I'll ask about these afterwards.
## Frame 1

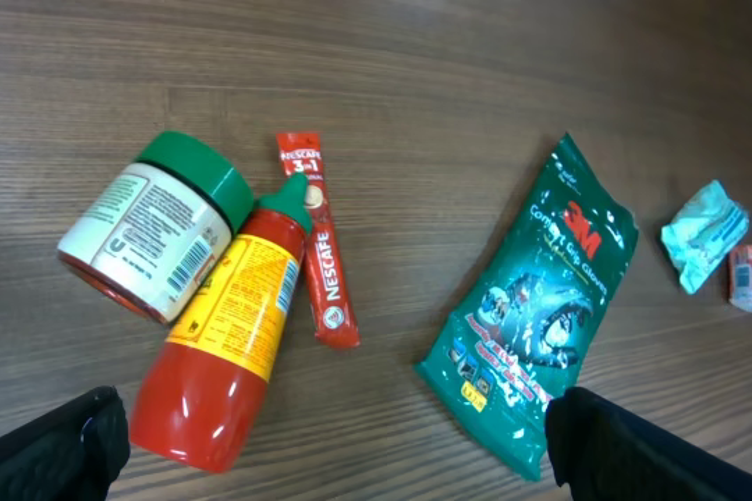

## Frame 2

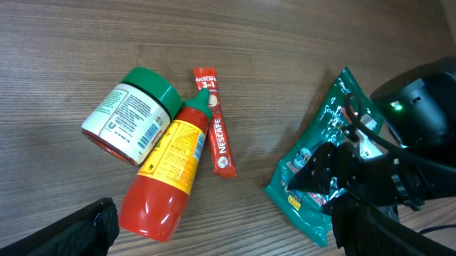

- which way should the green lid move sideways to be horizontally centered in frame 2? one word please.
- Right
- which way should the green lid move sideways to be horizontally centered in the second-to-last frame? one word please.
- Right
